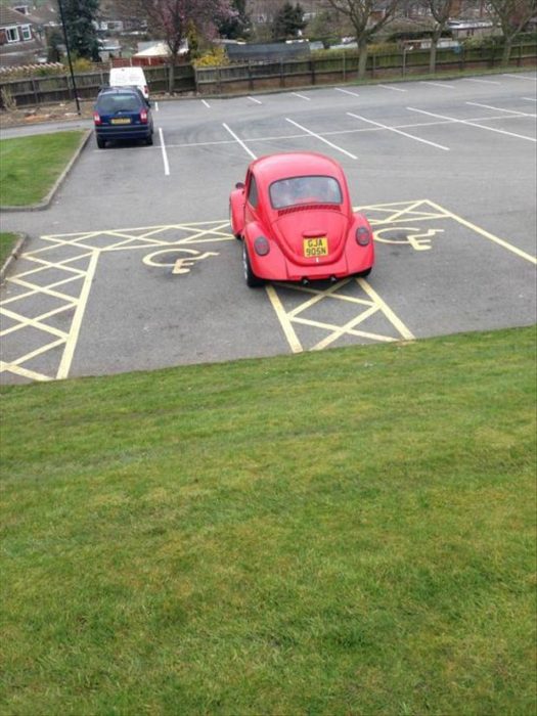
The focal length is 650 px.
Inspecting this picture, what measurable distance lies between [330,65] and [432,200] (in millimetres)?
33019

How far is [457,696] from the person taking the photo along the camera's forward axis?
8.97ft

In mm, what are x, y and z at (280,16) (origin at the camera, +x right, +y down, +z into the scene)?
(1175, -32668, 62031)

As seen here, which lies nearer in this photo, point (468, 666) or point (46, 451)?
point (468, 666)

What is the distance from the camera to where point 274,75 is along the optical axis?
41781mm

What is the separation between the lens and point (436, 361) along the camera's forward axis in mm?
7008

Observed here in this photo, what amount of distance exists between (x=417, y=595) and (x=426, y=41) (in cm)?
5662

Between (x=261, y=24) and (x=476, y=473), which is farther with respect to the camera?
(x=261, y=24)

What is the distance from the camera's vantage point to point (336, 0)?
41.3 metres

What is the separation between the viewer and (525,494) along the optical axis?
4.02 meters

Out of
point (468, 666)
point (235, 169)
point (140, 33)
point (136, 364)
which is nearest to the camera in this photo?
point (468, 666)

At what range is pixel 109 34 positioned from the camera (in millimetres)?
70188

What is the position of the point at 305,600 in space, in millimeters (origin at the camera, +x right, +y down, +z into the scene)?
(183, 1209, 3223)

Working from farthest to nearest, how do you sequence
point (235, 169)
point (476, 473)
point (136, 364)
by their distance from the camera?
1. point (235, 169)
2. point (136, 364)
3. point (476, 473)

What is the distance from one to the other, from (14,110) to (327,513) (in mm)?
39657

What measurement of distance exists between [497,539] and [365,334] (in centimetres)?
477

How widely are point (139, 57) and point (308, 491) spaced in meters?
52.9

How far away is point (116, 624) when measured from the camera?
3146 millimetres

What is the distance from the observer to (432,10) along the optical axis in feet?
136

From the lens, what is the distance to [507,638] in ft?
9.82

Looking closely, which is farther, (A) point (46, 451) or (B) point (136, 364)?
(B) point (136, 364)

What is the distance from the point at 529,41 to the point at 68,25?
34568 mm

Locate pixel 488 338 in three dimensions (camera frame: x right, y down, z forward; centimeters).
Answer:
(264, -24, 777)
